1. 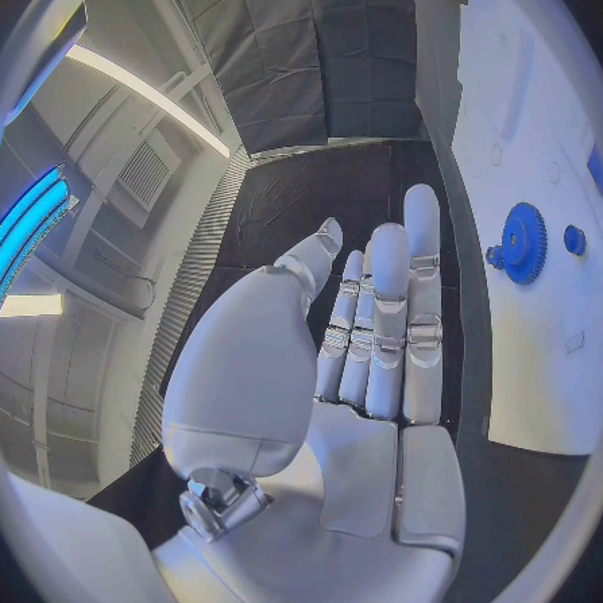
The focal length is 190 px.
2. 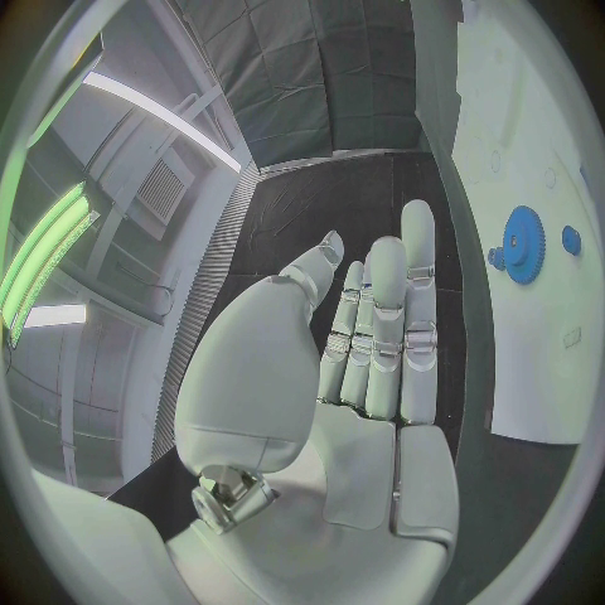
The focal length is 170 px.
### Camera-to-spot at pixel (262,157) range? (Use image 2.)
The distance from the camera to the spot at pixel (262,157) is 1.19 meters.

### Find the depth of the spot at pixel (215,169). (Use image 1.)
Relative to the camera, the spot at pixel (215,169) sits at a depth of 1.61 meters.

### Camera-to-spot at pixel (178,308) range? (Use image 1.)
Relative to the camera, the spot at pixel (178,308) sits at a depth of 1.10 meters.

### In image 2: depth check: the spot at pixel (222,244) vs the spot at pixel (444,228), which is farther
Between the spot at pixel (222,244) and the spot at pixel (444,228), the more distant from the lens is the spot at pixel (222,244).

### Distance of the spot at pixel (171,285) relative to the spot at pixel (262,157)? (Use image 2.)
The vector from the spot at pixel (262,157) to the spot at pixel (171,285) has a length of 1.26 meters.

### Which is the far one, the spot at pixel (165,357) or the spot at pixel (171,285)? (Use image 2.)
Seen from the camera, of the spot at pixel (165,357) and the spot at pixel (171,285) the further one is the spot at pixel (171,285).

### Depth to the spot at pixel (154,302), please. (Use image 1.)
Seen from the camera, the spot at pixel (154,302) lies at a depth of 1.22 meters.

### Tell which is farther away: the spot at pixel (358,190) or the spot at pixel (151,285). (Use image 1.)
Between the spot at pixel (358,190) and the spot at pixel (151,285), the greater distance from the camera belongs to the spot at pixel (151,285).

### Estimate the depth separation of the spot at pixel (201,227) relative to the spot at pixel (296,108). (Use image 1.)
The camera's distance to the spot at pixel (201,227) is greater than its distance to the spot at pixel (296,108) by 0.41 meters.

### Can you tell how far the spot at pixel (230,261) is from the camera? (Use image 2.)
In camera coordinates, the spot at pixel (230,261) has a depth of 1.13 meters.

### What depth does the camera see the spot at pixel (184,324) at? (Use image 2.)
In camera coordinates, the spot at pixel (184,324) has a depth of 1.13 meters.

